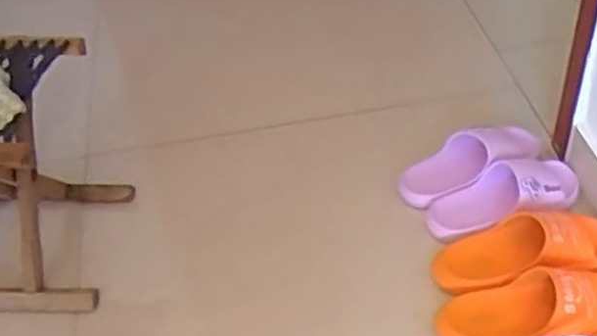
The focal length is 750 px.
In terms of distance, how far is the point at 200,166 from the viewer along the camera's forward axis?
1282 millimetres

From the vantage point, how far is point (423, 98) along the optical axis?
4.554ft

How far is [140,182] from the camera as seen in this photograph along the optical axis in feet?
4.102

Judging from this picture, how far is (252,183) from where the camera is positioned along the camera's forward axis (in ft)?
4.079

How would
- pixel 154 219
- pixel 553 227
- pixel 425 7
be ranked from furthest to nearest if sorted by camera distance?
1. pixel 425 7
2. pixel 154 219
3. pixel 553 227

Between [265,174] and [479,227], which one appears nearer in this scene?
[479,227]

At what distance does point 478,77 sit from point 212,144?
19.81 inches

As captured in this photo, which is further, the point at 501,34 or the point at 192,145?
the point at 501,34

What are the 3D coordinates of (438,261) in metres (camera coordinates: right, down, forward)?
(0.203, 0.134, 1.071)

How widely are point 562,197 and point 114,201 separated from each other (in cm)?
71.0

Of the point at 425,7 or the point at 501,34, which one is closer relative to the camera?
the point at 425,7

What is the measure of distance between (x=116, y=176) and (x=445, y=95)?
0.605 meters

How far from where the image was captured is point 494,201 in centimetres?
111.8

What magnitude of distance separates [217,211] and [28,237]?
0.287 m

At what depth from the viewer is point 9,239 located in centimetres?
123.8

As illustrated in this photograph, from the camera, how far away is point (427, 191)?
45.69 inches

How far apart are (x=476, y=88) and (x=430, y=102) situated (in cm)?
8.7

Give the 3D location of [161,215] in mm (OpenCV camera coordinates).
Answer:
(-221, 76, 1212)

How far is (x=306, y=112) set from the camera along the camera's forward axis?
1384 millimetres

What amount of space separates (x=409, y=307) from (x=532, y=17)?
1.038 metres

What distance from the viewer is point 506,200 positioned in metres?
1.110

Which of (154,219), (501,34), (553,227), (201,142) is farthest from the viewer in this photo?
(501,34)

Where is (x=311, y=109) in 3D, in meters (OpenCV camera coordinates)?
(0.025, -0.109, 1.389)
